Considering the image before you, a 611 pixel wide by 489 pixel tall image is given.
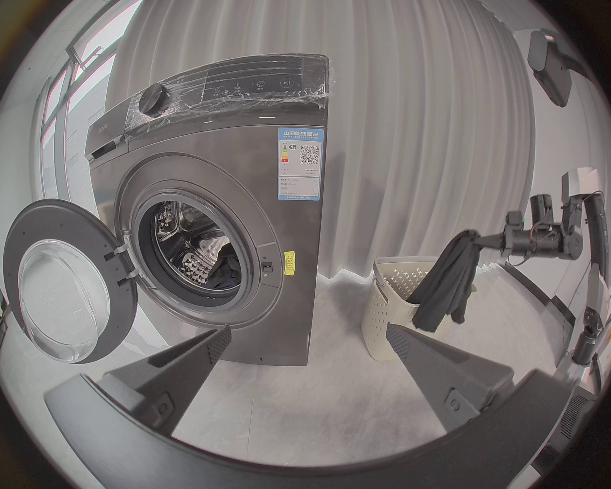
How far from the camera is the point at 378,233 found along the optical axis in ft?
2.872

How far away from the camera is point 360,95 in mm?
587

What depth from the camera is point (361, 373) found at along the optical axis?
19.95 inches

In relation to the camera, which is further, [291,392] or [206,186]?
[291,392]

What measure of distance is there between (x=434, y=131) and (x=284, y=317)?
1.111 metres

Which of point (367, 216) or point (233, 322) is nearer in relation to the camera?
point (233, 322)

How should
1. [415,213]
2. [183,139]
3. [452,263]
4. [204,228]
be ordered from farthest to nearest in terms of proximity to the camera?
[415,213], [204,228], [452,263], [183,139]

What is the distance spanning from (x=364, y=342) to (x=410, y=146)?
971 millimetres

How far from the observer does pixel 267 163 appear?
0.232 meters

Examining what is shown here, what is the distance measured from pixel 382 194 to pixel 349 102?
0.468 meters

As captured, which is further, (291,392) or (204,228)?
(204,228)

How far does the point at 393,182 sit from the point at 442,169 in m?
0.352

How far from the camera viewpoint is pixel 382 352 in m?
0.504

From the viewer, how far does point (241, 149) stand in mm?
220

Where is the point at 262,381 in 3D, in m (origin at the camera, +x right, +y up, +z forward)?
(-0.151, -0.491, 0.475)

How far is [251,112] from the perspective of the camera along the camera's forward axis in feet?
0.636

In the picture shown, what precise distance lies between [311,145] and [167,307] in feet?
1.861

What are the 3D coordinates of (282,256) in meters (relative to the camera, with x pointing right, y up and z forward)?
(-0.042, -0.023, 0.306)

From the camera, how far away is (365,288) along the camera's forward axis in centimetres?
95.5

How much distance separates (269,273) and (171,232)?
0.535 m

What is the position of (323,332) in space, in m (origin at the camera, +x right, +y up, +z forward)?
(0.082, -0.396, 0.685)

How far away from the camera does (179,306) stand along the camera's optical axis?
0.387 meters

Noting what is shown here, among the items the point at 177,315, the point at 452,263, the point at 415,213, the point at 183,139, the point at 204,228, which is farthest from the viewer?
the point at 415,213
